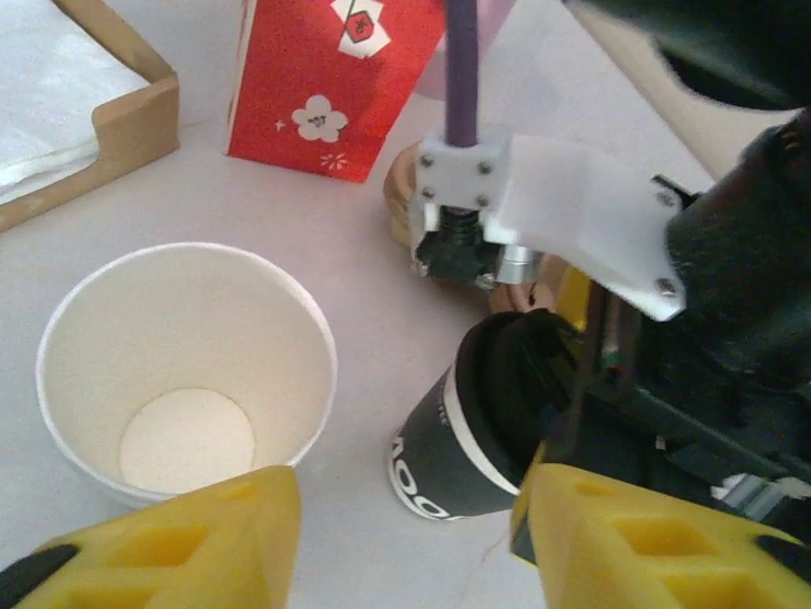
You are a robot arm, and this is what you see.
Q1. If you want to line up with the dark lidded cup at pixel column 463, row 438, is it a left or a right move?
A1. right

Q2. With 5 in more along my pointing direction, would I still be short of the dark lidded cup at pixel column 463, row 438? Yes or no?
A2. no

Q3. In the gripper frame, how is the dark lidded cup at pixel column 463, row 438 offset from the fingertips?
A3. right 0.8 in / down 2.4 in / forward 3.3 in

